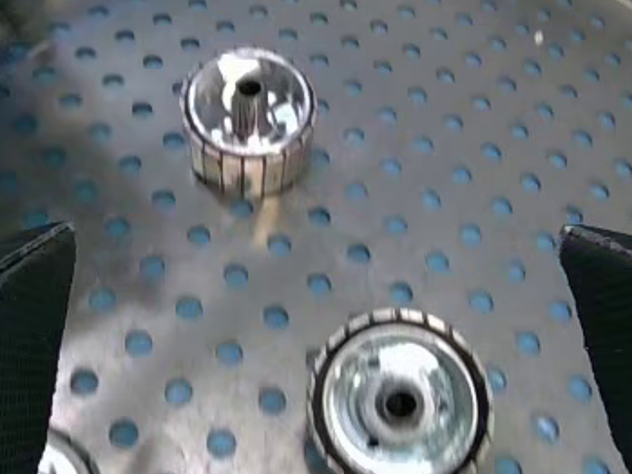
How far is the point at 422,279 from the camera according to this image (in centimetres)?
19.7

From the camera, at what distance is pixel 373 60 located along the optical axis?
0.242m

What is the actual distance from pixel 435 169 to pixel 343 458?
10.3cm

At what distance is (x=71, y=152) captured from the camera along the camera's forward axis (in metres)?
0.198

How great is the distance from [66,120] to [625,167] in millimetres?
176

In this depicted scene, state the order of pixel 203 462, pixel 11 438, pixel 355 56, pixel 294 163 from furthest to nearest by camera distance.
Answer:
pixel 355 56, pixel 294 163, pixel 203 462, pixel 11 438

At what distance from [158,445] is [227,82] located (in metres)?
0.094

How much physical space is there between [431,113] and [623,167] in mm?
63

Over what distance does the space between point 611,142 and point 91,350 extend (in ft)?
0.576

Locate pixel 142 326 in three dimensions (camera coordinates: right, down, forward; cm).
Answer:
(-4.3, 2.2, 17.3)

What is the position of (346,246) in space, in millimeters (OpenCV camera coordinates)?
(8, 3, 198)

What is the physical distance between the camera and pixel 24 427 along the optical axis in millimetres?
78

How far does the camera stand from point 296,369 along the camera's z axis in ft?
0.576

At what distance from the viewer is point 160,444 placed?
0.159 meters

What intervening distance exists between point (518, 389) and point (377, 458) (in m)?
0.053

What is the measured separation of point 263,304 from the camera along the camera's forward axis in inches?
7.22

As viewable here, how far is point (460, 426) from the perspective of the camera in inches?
5.83

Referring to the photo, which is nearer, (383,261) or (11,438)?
(11,438)

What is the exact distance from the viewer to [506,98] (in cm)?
24.3

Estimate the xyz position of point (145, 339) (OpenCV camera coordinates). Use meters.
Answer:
(-0.041, 0.025, 0.172)

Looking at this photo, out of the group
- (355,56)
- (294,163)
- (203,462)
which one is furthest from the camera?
(355,56)

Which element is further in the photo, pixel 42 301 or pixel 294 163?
pixel 294 163
